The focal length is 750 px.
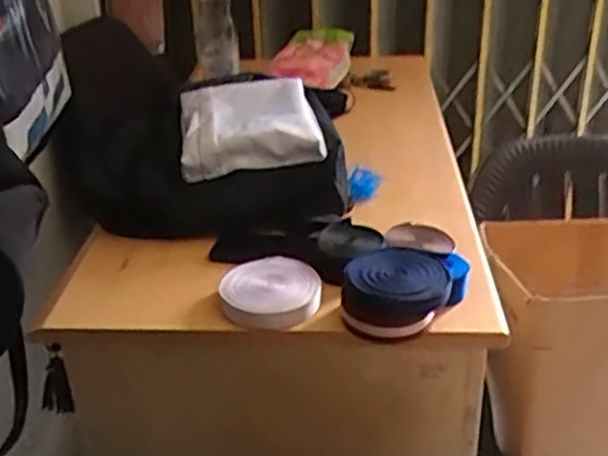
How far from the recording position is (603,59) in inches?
84.83

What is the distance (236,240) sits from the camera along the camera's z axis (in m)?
1.091

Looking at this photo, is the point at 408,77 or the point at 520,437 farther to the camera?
the point at 408,77

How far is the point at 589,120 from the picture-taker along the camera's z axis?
7.255 ft

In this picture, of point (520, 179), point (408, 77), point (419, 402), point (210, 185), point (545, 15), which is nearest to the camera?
point (419, 402)

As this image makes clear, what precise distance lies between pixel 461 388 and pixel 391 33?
1312 mm

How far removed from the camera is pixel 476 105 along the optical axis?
2164mm

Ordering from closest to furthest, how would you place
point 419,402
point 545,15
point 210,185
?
point 419,402, point 210,185, point 545,15

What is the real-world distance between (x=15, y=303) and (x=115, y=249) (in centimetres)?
17.3

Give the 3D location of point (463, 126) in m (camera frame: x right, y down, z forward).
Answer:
(0.456, -0.288, 2.150)

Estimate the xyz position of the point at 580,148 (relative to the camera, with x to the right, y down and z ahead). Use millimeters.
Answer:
(814, -235, 2226)

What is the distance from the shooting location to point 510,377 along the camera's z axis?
1.164 metres

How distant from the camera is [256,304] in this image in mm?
923

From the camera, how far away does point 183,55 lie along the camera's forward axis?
6.720 ft

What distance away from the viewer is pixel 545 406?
1170 millimetres

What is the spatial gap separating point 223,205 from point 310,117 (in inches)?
7.97

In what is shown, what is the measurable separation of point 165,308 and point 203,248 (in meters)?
0.112

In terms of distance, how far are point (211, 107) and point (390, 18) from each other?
0.989 metres

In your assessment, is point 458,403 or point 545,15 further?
point 545,15

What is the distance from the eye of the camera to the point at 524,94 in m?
2.181

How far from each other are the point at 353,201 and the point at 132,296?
15.47 inches

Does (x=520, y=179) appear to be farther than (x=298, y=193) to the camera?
Yes

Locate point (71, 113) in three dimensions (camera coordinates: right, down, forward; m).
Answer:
(-0.426, -0.209, 1.364)
